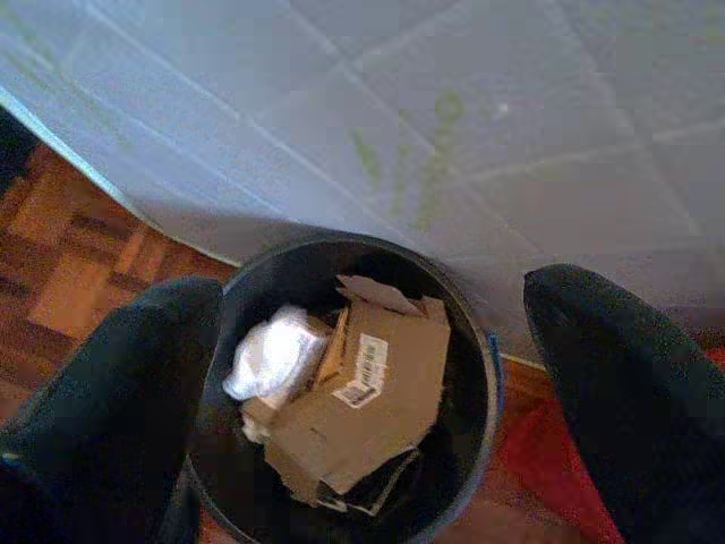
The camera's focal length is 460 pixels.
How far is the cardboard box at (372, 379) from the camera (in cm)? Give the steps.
Physical size ≈ 22.0 cm
Edges: (317, 505), (408, 300)
Size in the image = sqrt((408 - 317)^2 + (505 - 300)^2) = 224 px
Distance = focal length * physical size / size in the image = 460 * 22.0 / 224 = 45.2 cm
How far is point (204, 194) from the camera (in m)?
0.523
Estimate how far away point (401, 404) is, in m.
0.483
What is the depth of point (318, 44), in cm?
22.4
